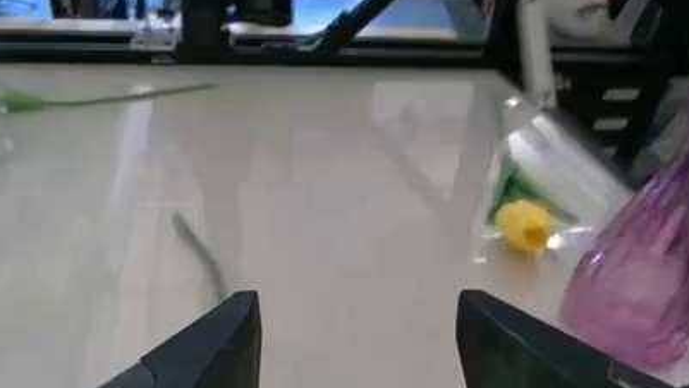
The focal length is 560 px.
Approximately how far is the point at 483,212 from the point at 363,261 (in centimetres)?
12.2

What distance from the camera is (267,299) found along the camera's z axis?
333mm

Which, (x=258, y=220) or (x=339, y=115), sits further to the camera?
(x=339, y=115)

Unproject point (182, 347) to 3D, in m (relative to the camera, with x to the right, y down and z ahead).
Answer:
(-0.023, 0.022, 0.078)

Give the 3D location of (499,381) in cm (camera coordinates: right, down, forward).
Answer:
(2.4, 3.0, 8.8)

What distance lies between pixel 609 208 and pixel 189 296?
0.340m

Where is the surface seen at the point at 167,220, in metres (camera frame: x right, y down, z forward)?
(-0.126, 0.019, 0.387)

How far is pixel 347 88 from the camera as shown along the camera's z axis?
626 millimetres

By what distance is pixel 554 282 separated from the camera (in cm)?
37.7

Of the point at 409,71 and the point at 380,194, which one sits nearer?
the point at 380,194

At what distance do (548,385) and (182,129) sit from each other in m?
0.474

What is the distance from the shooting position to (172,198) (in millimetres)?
410

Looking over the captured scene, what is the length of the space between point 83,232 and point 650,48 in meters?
0.740

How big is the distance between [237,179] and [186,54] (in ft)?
0.842

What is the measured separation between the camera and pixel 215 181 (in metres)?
0.438

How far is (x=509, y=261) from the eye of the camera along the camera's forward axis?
1.288 ft

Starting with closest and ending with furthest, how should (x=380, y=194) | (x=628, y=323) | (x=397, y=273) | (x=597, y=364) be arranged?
1. (x=597, y=364)
2. (x=628, y=323)
3. (x=397, y=273)
4. (x=380, y=194)

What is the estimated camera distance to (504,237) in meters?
0.388

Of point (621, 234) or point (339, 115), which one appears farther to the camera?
point (339, 115)

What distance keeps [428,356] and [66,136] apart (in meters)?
0.362

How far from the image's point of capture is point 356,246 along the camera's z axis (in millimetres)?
387

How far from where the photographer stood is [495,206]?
43.3 cm

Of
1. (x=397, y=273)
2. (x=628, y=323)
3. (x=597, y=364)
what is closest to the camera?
(x=597, y=364)
